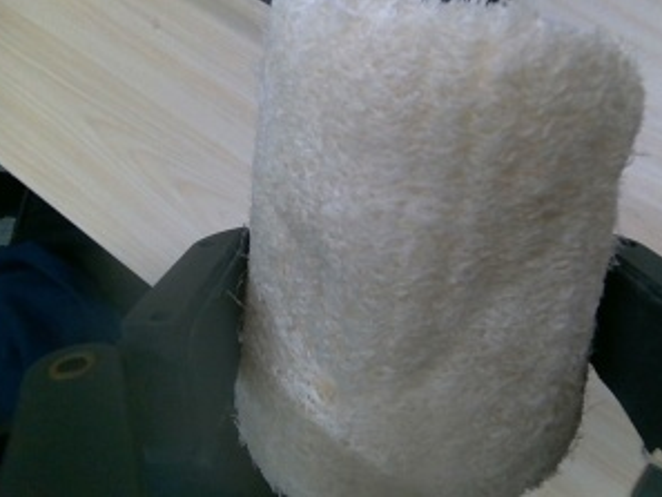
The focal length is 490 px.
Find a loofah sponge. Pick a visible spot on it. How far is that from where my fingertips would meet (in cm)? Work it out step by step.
Where the fingertips would meet: at (405, 257), depth ≈ 11.2 cm
Loofah sponge: at (451, 119), depth ≈ 5.7 cm
Ahead = object depth - fingertip depth = 5.7 - 11.2 = -5.5 cm
Right of the fingertips ≈ 0.1 cm
Down from the fingertips ≈ -2.0 cm
Total distance = √(ahead² + right² + down²) = √((-5.5)² + 0.1² + (-2.0)²) = 5.9 cm
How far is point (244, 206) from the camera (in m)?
0.289
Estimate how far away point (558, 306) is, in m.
0.068
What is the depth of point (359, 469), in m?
0.072
